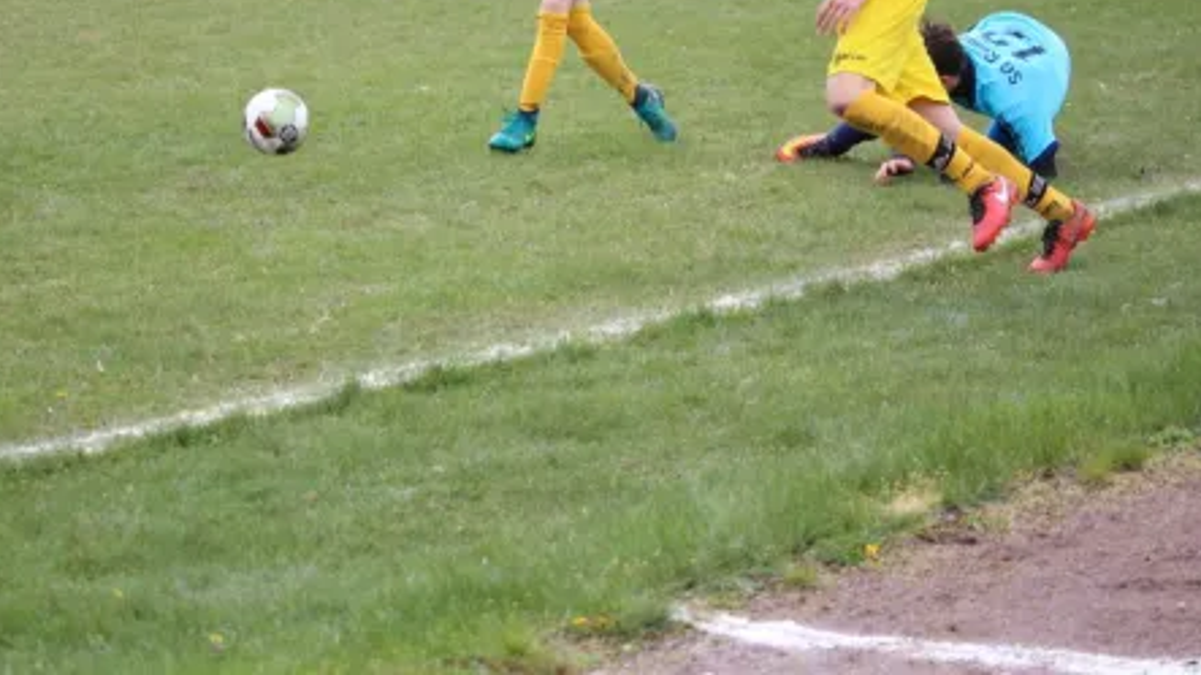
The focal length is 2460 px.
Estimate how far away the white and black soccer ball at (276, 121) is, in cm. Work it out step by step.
Edges: (276, 87), (276, 155)
Real span ≈ 30.5 cm
Span in pixels = 155 - 87 = 68 px
Distance from the camera = focal length × real span / span in pixels = 2460 × 30.5 / 68 = 1103.4 cm
